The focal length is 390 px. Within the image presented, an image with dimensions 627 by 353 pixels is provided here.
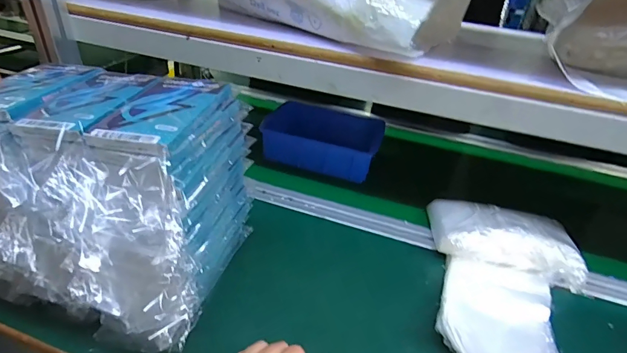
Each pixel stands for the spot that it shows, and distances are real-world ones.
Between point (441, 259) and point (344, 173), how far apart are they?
212mm

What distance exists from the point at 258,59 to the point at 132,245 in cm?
29.6

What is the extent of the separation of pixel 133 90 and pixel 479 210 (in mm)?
469

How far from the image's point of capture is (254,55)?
0.52 m

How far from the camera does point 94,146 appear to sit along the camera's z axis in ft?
1.09

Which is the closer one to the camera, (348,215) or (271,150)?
(348,215)

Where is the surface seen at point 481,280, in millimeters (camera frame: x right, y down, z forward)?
(205, 127, 478)

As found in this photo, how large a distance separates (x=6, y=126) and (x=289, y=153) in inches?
15.36

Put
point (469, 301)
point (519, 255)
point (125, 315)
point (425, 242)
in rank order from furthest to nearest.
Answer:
point (425, 242) > point (519, 255) > point (469, 301) > point (125, 315)

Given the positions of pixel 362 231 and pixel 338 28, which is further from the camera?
pixel 362 231

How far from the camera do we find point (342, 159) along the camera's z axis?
642 millimetres

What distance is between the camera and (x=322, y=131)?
0.72 metres

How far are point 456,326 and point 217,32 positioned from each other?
458 mm

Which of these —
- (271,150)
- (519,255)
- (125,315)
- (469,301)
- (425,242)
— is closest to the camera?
(125,315)

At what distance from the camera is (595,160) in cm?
75.9

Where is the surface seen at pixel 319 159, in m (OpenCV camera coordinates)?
(0.011, -0.029, 0.655)

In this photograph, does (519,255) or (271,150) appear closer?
(519,255)

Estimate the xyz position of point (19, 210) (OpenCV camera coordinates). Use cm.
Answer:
(-27.0, 3.1, 35.9)

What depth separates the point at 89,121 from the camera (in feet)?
1.15

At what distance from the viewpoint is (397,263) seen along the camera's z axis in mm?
518

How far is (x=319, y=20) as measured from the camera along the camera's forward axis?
1.630 feet

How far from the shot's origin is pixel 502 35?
1.902 ft

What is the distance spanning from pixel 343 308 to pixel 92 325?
273 millimetres
